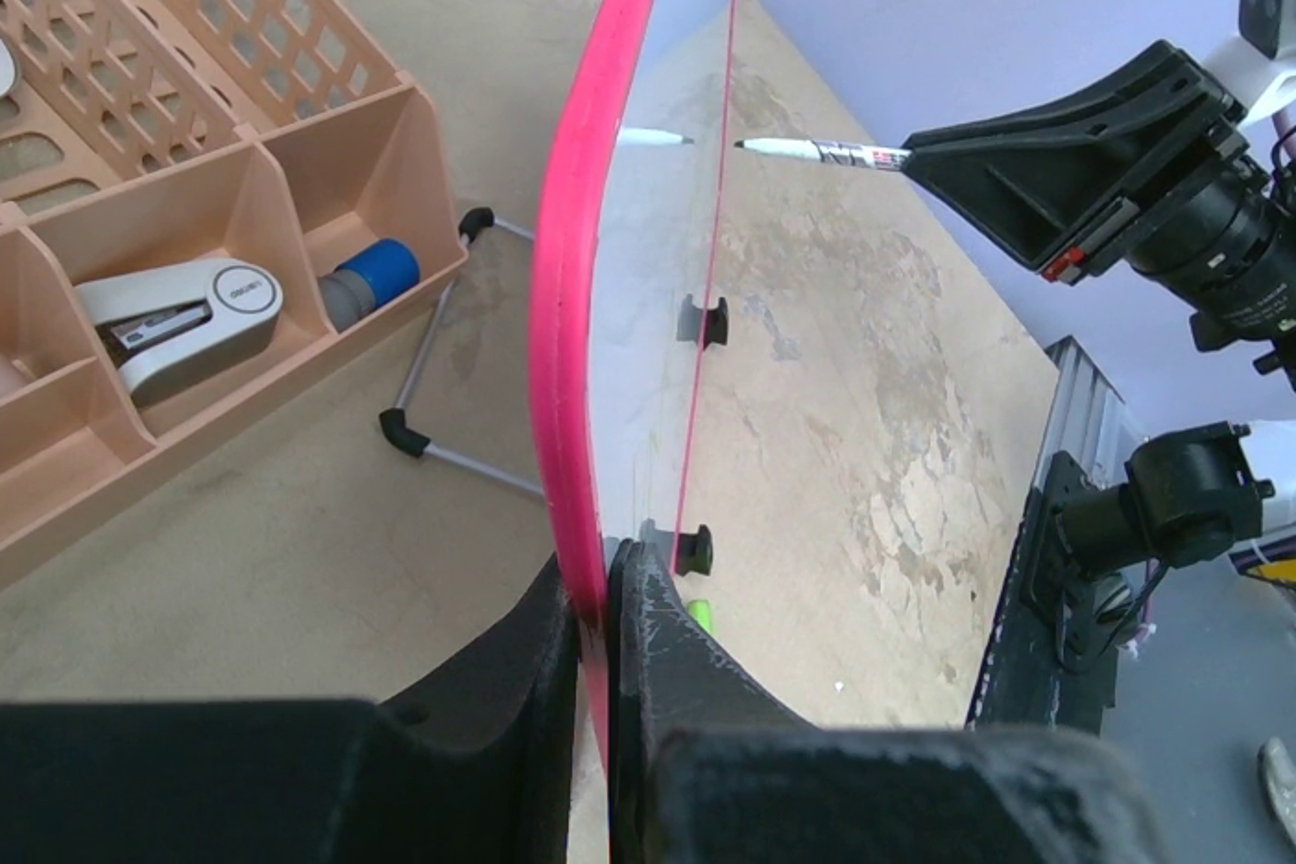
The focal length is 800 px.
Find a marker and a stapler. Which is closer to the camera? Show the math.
Marker: pixel (868, 157), depth ≈ 37.4 cm
Stapler: pixel (183, 318), depth ≈ 27.1 cm
Depths: 27.1 < 37.4
Closer: stapler
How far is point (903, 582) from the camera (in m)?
0.524
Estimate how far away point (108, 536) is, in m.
0.275
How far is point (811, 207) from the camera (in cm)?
66.0
